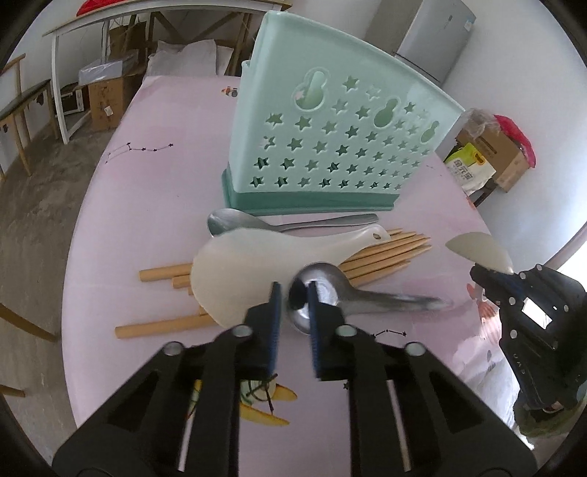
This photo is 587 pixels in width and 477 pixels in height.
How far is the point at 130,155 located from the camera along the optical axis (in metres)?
0.175

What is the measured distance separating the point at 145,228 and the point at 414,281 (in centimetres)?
23.7

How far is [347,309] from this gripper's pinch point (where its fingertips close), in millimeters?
40

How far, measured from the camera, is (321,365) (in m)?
0.064

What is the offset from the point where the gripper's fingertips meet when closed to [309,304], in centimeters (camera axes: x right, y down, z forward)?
(0.7, -0.1, -2.9)

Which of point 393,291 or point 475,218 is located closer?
point 393,291

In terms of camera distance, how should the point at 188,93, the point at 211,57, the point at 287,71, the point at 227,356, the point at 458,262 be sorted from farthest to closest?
the point at 211,57 → the point at 188,93 → the point at 458,262 → the point at 287,71 → the point at 227,356

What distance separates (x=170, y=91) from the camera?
28.4cm

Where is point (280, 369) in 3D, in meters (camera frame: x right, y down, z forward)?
(-0.009, 0.081, 0.115)

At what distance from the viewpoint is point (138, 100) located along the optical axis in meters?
0.252

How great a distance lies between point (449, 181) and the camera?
15.71 inches

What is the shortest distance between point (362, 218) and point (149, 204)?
195 mm

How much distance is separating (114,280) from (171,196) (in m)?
0.083

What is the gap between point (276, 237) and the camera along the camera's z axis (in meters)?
0.163

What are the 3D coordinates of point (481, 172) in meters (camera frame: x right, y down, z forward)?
(1.081, -0.353, 0.927)

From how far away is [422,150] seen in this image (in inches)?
7.00

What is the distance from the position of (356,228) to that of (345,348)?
148 millimetres

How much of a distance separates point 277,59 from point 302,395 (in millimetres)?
185

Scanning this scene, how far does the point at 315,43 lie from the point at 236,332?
136 millimetres

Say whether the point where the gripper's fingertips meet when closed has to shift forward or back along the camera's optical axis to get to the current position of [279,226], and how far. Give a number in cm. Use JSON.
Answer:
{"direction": "forward", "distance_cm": 4.9}

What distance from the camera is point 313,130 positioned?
13.3cm

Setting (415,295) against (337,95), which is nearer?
(337,95)

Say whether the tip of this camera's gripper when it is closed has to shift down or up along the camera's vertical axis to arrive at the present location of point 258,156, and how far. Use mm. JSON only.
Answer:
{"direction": "up", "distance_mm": 85}

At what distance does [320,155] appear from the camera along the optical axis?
0.501 ft

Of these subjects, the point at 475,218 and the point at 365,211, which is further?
the point at 475,218

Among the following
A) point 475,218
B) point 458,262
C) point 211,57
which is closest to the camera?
point 458,262

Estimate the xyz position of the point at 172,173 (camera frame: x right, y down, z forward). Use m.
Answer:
(-0.111, -0.054, 0.178)
